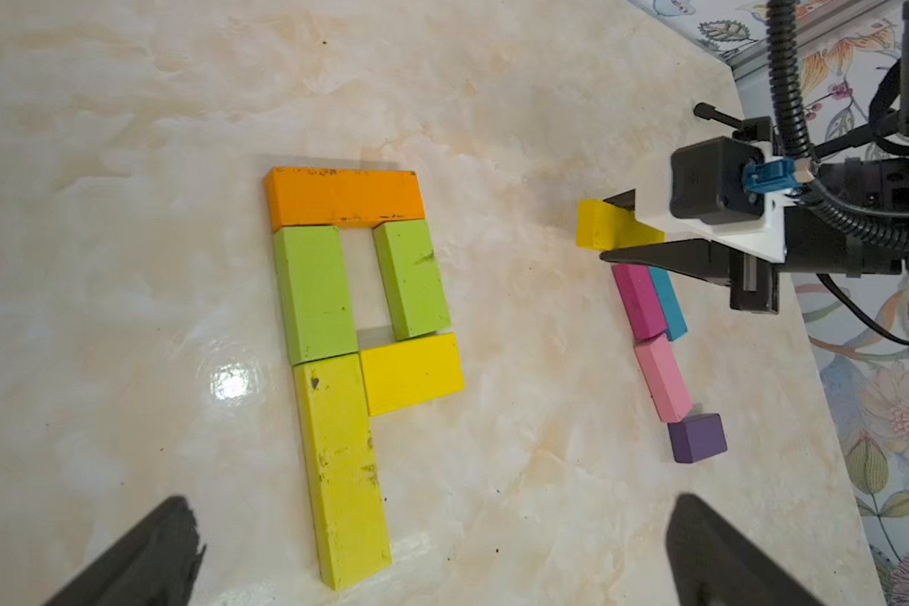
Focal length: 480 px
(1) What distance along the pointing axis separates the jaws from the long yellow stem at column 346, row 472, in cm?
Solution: 8.7 cm
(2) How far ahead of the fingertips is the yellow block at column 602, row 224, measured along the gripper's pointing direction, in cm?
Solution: 21.4 cm
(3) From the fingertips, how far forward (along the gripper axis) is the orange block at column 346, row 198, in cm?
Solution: 17.3 cm
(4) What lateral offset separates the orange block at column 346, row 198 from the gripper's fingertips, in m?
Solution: left: 0.046 m
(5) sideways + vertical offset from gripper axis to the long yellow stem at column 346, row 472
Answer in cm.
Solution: left: 3.9 cm, down: 8.9 cm
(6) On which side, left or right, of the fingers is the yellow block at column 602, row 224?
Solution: right
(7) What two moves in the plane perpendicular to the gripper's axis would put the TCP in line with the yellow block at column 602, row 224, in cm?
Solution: right: 10.4 cm, down: 3.4 cm
